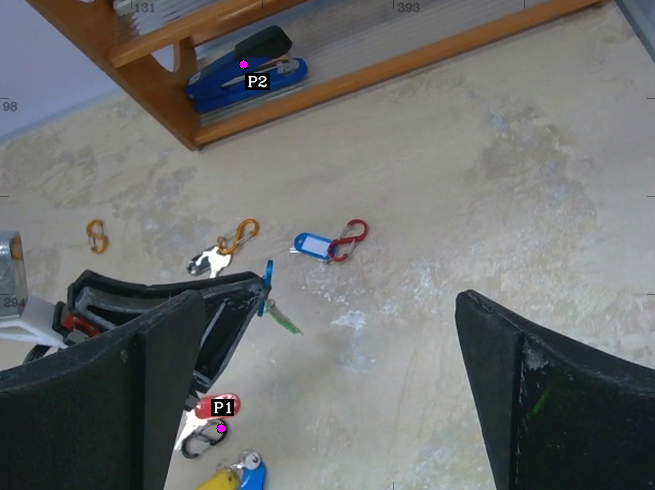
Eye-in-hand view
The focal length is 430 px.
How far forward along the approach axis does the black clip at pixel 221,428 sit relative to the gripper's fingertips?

0.047 metres

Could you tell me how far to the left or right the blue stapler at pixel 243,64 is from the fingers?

left 0.103 metres

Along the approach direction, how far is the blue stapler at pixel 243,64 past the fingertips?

0.408 metres

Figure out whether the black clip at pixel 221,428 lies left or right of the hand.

left

